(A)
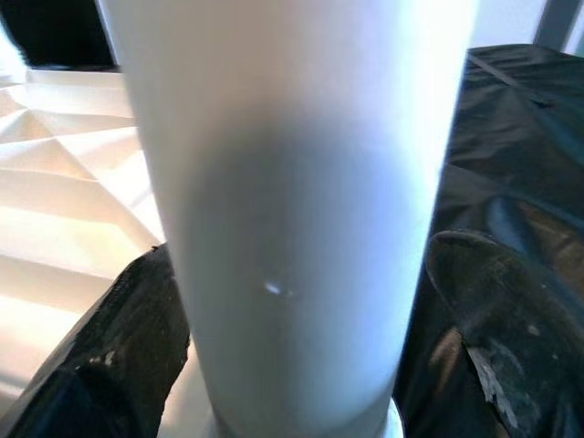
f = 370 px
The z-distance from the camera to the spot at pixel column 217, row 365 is 6.9 cm.
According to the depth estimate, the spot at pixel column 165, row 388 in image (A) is 7.6 cm from the camera.
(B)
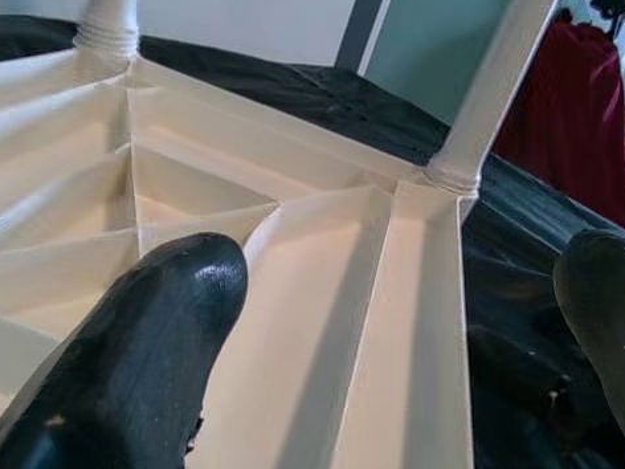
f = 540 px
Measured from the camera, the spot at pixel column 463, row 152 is 36.1 cm away.
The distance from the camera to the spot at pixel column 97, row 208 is 27.5 cm.
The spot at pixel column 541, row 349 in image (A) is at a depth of 6.2 cm.
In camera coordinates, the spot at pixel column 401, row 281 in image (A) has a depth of 6.5 cm.
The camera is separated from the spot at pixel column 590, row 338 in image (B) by 9.3 cm.
